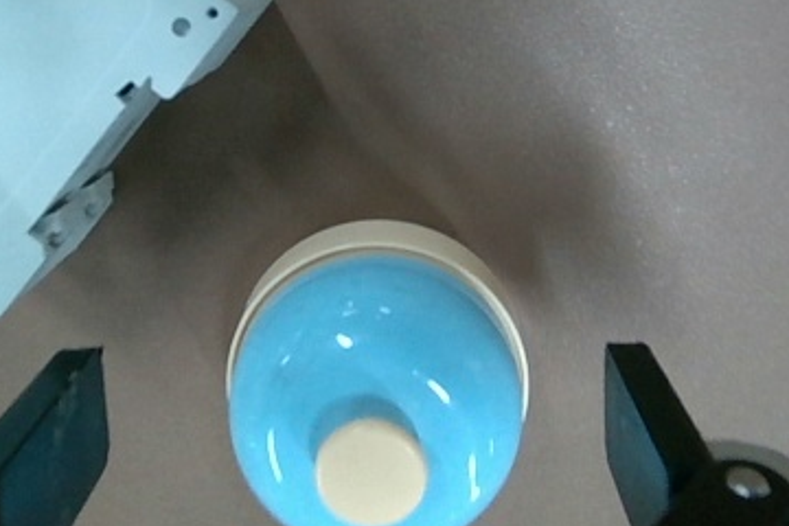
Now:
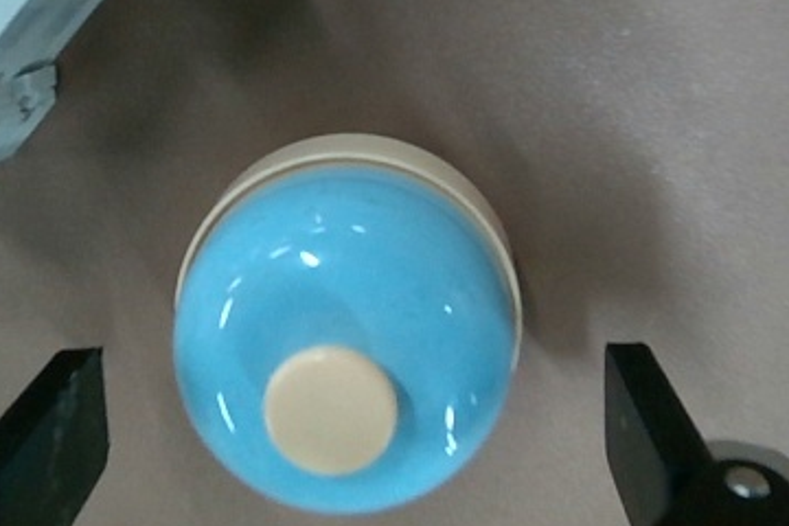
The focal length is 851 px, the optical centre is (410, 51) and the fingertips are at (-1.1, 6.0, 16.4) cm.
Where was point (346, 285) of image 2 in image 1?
[377, 363]
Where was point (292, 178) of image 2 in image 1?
[326, 267]
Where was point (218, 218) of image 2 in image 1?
[262, 301]
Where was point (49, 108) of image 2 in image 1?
[108, 206]
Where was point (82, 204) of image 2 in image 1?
[137, 282]
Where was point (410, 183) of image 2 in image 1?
[428, 266]
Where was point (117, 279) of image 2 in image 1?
[172, 352]
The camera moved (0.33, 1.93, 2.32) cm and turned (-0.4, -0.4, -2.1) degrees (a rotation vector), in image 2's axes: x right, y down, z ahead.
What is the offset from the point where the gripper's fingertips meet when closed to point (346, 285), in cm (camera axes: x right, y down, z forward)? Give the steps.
Same point in image 1: (377, 363)
Lens distortion: small
Corrected for the turn = (377, 363) rotated by (0.4, 0.4, 2.1) degrees = (372, 355)
Disparity in y = 355 − 285 = 70 px
Pixels from centre = 355 − 51 = 304 px
Depth = (focal length × move down − pixels from centre × move ahead) / disparity = (851 × 1.93 − 304 × 2.32) / 70 = (1642.43 − 705.28) / 70 = 937.15 / 70 = 13.4 cm
Right of the camera = (x − centre x) × depth / focal length = (346 − 410) × 13.4 / 851 = -1.0 cm
Down from the camera = (y − centre y) × depth / focal length = (285 − 51) × 13.4 / 851 = 3.7 cm
Offset = (right, down, depth) − fingertips = (-1.0, 3.7, 13.4) − (-1.1, 6.0, 16.4) = (0.1, -2.3, -3.0) cm
Between the fingers? no
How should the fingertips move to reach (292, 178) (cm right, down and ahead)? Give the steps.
Same point in image 1: (326, 267)
Lens distortion: small
Corrected for the turn = (326, 267) rotated by (0.4, 0.4, 2.1) degrees = (324, 257)
Disparity in y = 257 − 178 = 79 px
Pixels from centre = 257 − 51 = 206 px
Depth = (focal length × move down − pixels from centre × move ahead) / disparity = (851 × 1.93 − 206 × 2.32) / 79 = (1642.43 − 477.92) / 79 = 1164.51 / 79 = 14.7 cm
Right of the camera = (x − centre x) × depth / focal length = (292 − 410) × 14.7 / 851 = -2.0 cm
Down from the camera = (y − centre y) × depth / focal length = (178 − 51) × 14.7 / 851 = 2.2 cm
Offset = (right, down, depth) − fingertips = (-2.0, 2.2, 14.7) − (-1.1, 6.0, 16.4) = (-0.9, -3.8, -1.7) cm
Between the fingers? no
